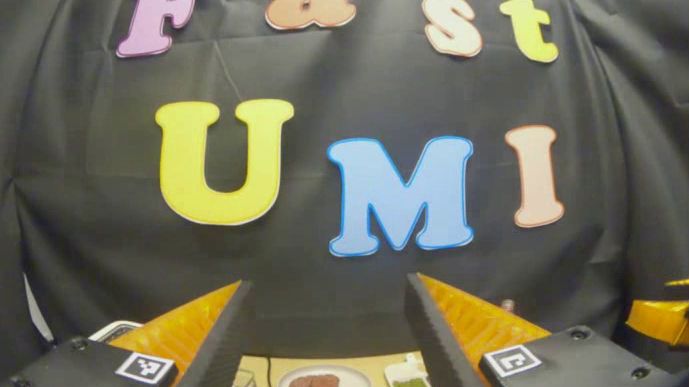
Prompt: Can you tell me which is farther away, the spot at [544, 205] or the spot at [177, 237]?
Response: the spot at [544, 205]

Prompt: Distance of the spot at [451, 158] from the lens?
Response: 0.812 m

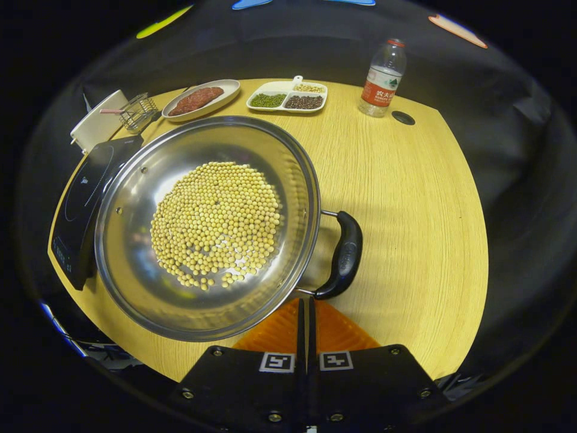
Prompt: Can you tell me which is farther away, the spot at [382, 340] or the spot at [400, 163]?
Response: the spot at [400, 163]

Prompt: Distance of the spot at [223, 139] from the lens?
Response: 0.232 m

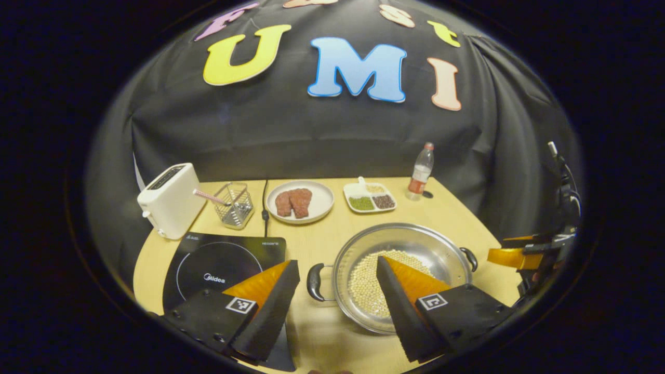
Prompt: Can you tell me which is farther away, the spot at [268, 276] or the spot at [226, 271]?
Response: the spot at [226, 271]

Prompt: Distance of the spot at [367, 139] from the lens?
Response: 0.625 m

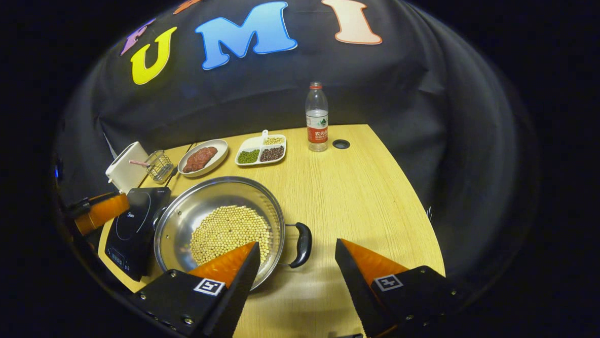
Prompt: Can you tell me which is farther away, the spot at [269, 250] or the pot located at [221, 226]?
Response: the pot located at [221, 226]

Prompt: Distance of the worktop located at [363, 193] from the lens?
Response: 0.336 m

